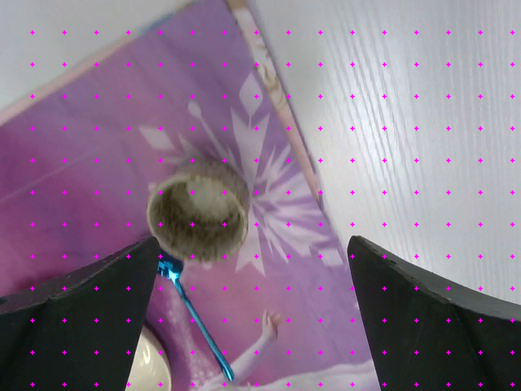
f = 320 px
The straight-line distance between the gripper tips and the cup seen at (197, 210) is 4.7 in.
